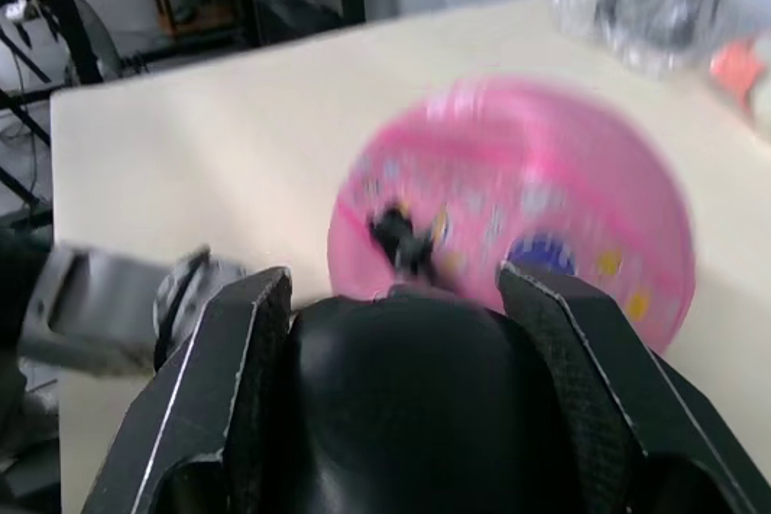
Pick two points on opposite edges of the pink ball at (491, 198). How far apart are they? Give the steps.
Real span ≈ 16.0 cm
Opposite edges: (351, 174), (688, 232)
Span in pixels = √((688 − 351)² + (232 − 174)²) = 342 px
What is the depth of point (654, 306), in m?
0.240
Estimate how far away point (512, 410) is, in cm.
7.0
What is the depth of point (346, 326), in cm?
8.1
